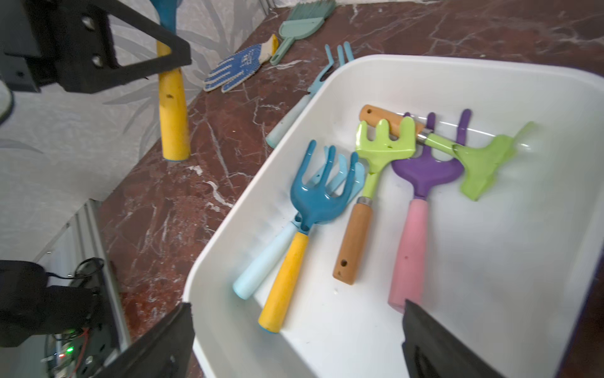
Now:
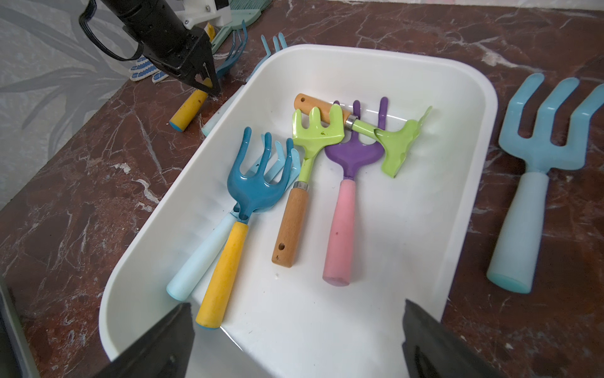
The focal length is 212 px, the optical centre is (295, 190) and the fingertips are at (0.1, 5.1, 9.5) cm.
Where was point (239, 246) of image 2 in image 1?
[300, 256]
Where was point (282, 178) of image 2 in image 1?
[343, 191]
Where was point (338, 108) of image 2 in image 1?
[410, 121]
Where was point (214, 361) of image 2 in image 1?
[274, 364]
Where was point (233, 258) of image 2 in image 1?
[294, 267]
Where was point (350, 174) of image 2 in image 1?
[422, 193]
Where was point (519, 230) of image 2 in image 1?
out of view
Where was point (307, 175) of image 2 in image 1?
[372, 190]
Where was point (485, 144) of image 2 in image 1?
out of view
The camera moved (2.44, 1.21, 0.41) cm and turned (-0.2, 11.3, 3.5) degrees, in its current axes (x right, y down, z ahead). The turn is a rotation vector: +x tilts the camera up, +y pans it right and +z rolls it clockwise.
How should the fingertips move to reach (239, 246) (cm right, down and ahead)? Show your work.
Match in image 1: (300, 256)
Lens distortion: small
With the camera's turn undone = (300, 256) rotated by (0.2, -11.3, -3.5) degrees = (262, 257)
Shift in x = 262 - 239 = 23 px
Pixels from centre = 262 - 295 = -33 px
Depth = (focal length · move right - pixels from centre · move ahead) / shift = (212 · 2.44 - (-33) · 0.41) / 23 = (517.28 - (-13.53)) / 23 = 530.81 / 23 = 23.1 cm
Right of the camera ≈ -6.0 cm
Down from the camera ≈ 5.6 cm
Offset = (right, down, depth) - fingertips = (-6.0, 5.6, 23.1) - (0.1, 5.1, 9.5) = (-6.1, 0.5, 13.6) cm
Between the fingers? no
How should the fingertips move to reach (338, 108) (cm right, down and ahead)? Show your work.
Match in image 1: (410, 121)
Lens distortion: small
With the camera's turn undone = (410, 121) rotated by (0.2, -11.3, -3.5) degrees = (357, 120)
Shift in x = 357 - 338 = 19 px
Pixels from centre = 357 - 295 = 62 px
Depth = (focal length · move right - pixels from centre · move ahead) / shift = (212 · 2.44 - 62 · 0.41) / 19 = (517.28 - 25.42) / 19 = 491.86 / 19 = 25.9 cm
Right of the camera ≈ 5.3 cm
Down from the camera ≈ -9.3 cm
Offset = (right, down, depth) - fingertips = (5.3, -9.3, 25.9) - (0.1, 5.1, 9.5) = (5.2, -14.4, 16.4) cm
Between the fingers? no
